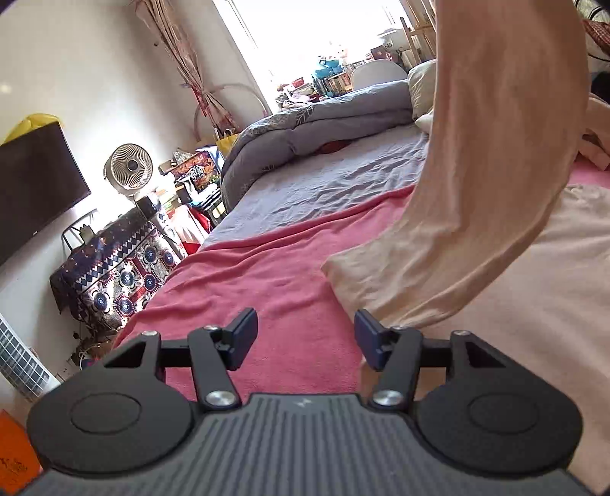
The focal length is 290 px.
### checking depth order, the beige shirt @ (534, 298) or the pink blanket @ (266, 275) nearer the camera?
beige shirt

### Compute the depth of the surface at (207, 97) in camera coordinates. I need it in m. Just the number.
2.107

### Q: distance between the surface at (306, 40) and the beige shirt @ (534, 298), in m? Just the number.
3.130

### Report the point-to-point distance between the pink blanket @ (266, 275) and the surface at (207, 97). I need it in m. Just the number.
2.323

